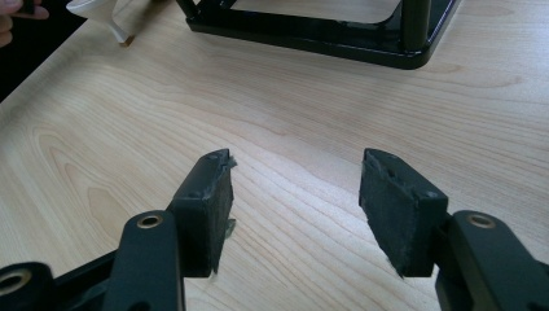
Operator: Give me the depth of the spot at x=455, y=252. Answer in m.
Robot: 0.063 meters.
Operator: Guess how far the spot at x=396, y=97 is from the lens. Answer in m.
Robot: 0.196 meters.
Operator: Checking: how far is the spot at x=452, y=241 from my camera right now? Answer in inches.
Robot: 2.6 inches.
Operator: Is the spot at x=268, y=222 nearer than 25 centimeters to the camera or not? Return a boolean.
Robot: True
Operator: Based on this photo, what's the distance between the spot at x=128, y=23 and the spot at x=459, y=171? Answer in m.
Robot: 0.454 meters.
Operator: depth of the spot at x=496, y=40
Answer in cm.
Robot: 19.0 centimeters.
